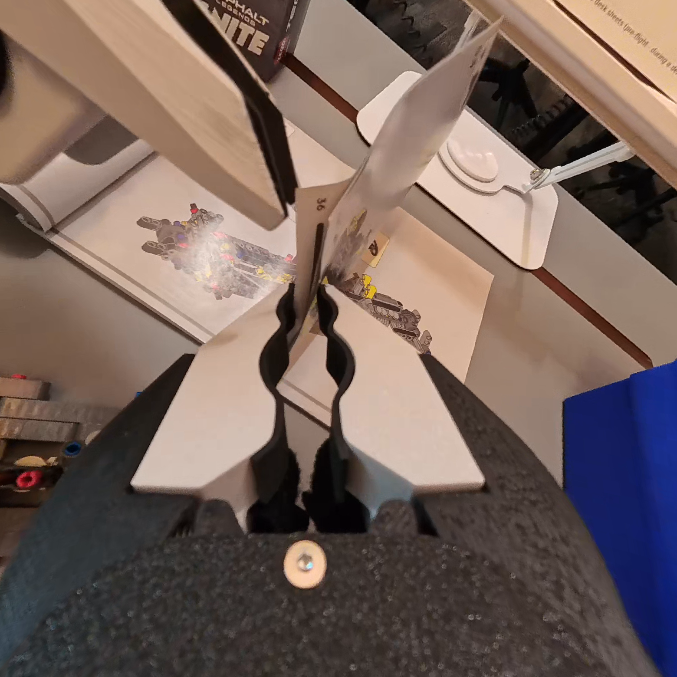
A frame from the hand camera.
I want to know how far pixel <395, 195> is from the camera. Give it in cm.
14.7 cm
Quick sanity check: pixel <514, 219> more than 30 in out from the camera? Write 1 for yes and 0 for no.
0
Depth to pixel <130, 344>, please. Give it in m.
0.170 m
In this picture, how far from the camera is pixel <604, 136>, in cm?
151.7 cm
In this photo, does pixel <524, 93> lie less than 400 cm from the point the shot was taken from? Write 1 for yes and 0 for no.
1
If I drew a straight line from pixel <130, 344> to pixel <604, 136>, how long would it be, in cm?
199.7 cm
